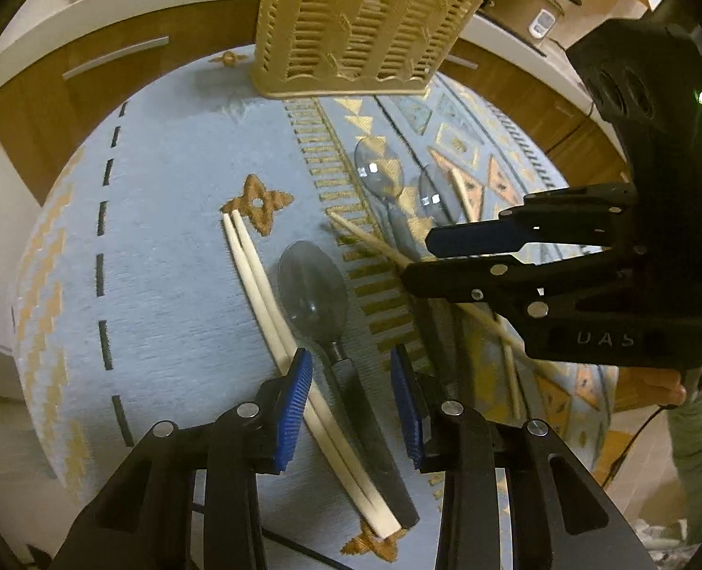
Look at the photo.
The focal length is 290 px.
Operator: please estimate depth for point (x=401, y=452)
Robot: 5.1 in
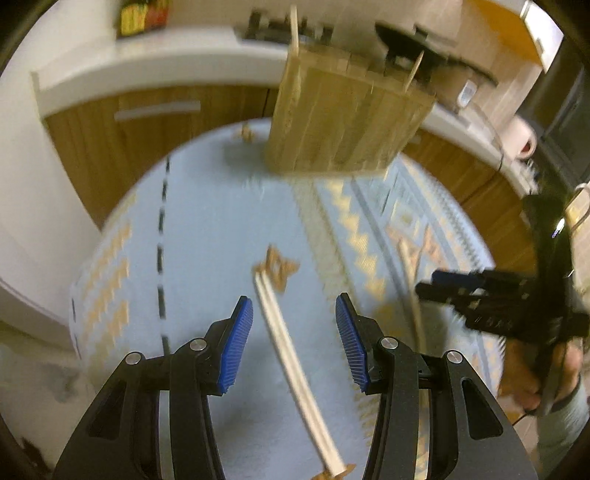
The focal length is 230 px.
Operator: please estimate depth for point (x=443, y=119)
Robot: 14.7 in
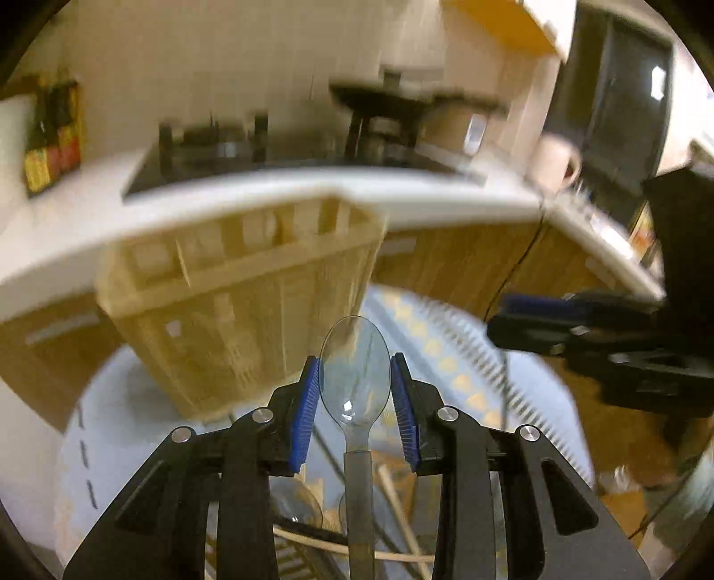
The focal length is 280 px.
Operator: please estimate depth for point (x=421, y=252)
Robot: 18.6 in
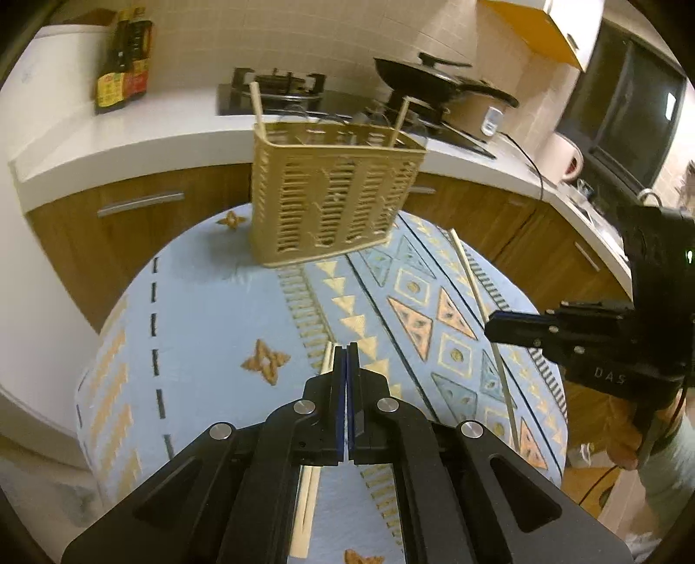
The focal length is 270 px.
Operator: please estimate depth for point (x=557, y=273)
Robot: 32.0 in
